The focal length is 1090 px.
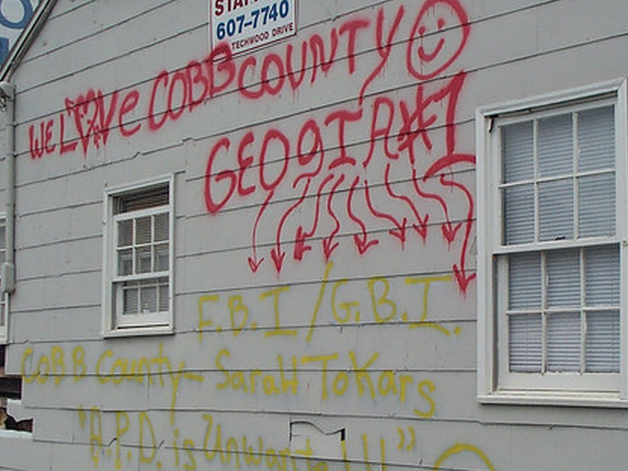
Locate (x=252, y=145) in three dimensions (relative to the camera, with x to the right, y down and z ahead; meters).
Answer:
(-0.43, -0.63, 7.76)

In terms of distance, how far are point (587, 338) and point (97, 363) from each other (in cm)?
471

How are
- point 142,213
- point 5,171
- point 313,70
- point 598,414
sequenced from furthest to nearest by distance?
point 5,171
point 142,213
point 313,70
point 598,414

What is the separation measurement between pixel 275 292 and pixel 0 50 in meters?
25.8

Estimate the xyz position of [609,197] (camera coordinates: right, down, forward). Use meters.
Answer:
(1.53, -0.20, 5.63)

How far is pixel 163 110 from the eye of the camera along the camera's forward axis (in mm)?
8600

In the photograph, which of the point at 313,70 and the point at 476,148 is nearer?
the point at 476,148

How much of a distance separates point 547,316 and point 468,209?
30.8 inches

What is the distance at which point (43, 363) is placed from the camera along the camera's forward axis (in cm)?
973

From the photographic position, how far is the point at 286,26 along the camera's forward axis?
760 centimetres

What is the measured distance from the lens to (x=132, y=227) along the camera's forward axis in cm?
897

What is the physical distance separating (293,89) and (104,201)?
7.77ft

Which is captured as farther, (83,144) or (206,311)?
(83,144)

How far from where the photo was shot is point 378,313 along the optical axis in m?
6.72

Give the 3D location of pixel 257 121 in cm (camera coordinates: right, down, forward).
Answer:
(-40, -80, 776)

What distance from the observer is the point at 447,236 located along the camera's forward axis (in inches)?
249

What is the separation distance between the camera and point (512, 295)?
6009 millimetres

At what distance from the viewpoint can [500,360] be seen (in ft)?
19.8

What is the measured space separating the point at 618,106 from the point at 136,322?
15.1 ft

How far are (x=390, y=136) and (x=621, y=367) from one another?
213 cm

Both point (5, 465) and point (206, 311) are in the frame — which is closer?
point (206, 311)

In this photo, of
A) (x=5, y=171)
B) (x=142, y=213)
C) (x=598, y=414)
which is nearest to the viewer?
(x=598, y=414)

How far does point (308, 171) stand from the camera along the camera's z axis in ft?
23.9
